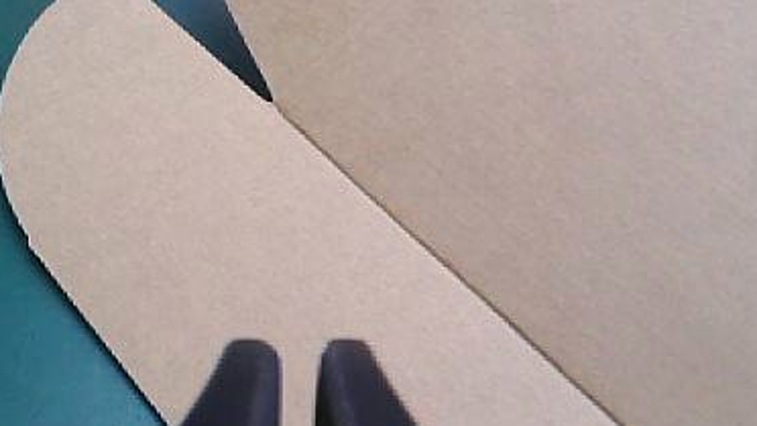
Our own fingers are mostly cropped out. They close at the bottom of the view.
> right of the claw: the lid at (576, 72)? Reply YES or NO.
YES
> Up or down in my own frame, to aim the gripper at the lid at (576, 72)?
down
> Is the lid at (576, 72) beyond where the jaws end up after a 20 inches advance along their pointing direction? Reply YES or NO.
NO
